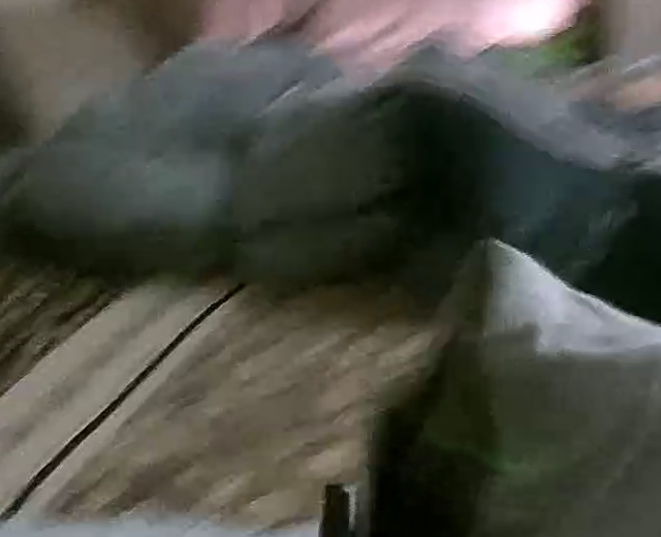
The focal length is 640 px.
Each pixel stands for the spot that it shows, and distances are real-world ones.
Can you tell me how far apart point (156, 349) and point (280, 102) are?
0.58 meters

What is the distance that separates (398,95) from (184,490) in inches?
27.42

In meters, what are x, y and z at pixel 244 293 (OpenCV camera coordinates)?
(-0.144, 0.041, 1.057)

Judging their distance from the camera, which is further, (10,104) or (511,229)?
(10,104)

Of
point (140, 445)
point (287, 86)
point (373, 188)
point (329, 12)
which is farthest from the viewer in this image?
point (329, 12)

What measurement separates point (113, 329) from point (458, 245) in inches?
21.18

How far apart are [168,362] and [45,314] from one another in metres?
0.31

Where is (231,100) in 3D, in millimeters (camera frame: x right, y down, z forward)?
(-200, -342, 1248)

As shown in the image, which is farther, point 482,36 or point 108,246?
point 482,36

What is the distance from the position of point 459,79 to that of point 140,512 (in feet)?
2.45

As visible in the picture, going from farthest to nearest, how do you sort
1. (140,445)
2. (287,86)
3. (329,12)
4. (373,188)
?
1. (329,12)
2. (287,86)
3. (373,188)
4. (140,445)

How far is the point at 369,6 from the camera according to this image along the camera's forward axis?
5.854 feet

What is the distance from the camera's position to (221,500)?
0.56 m

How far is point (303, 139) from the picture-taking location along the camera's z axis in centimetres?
109.4

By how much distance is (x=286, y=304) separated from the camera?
1.00 metres

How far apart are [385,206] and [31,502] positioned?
2.262ft

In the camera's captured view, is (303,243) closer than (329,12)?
Yes

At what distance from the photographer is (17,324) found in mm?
965

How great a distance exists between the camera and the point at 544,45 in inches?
72.12

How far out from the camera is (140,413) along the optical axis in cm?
71.8

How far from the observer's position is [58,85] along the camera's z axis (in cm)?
160.4

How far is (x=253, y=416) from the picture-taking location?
0.70m

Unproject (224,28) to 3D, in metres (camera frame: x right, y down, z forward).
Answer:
(-0.346, -0.786, 1.949)
